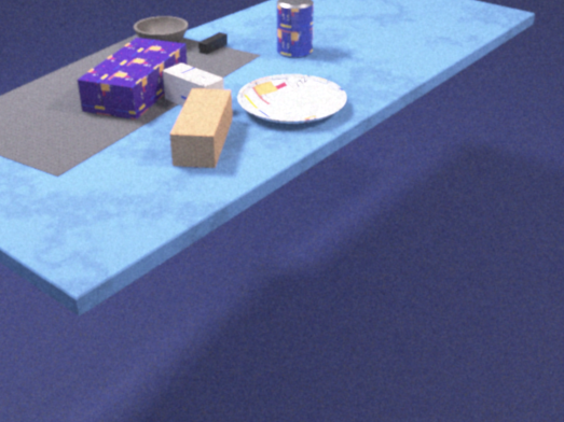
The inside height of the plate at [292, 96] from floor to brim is 0.019 m.
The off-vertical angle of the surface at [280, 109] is 90 degrees.
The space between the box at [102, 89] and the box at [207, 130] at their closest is 0.087 m.
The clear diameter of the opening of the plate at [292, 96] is 0.180 m.
